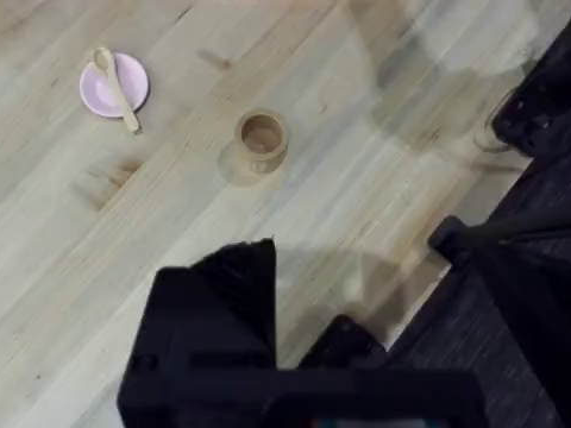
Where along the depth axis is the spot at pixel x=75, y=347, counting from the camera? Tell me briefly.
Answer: The distance from the camera to the spot at pixel x=75, y=347 is 0.47 meters.
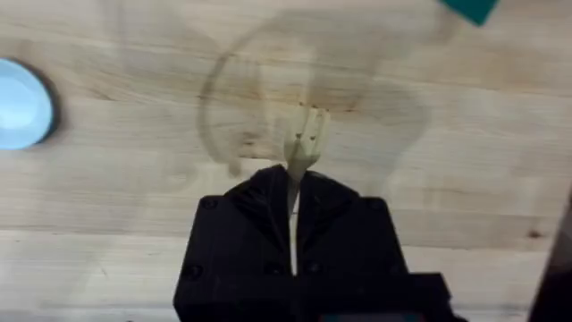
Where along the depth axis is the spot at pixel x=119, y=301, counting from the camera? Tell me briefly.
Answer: The distance from the camera to the spot at pixel x=119, y=301 is 0.36 meters.
